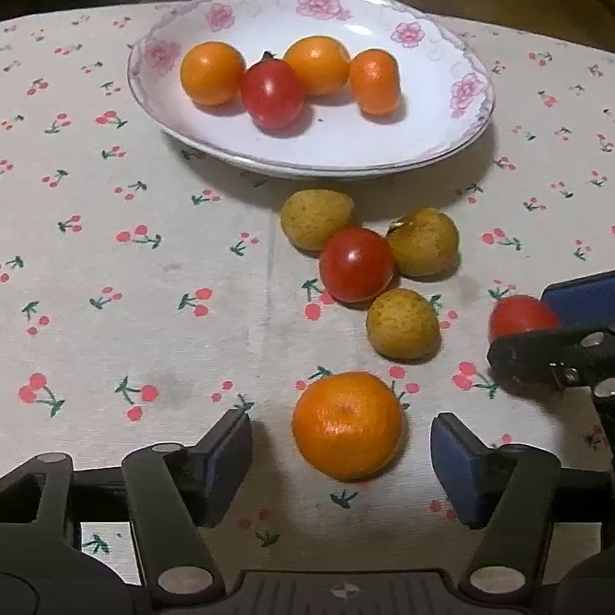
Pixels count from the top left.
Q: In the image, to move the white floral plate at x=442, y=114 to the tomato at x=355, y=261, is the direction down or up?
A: down
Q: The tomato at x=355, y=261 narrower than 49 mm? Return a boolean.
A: true
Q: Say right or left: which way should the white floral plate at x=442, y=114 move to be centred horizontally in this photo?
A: left
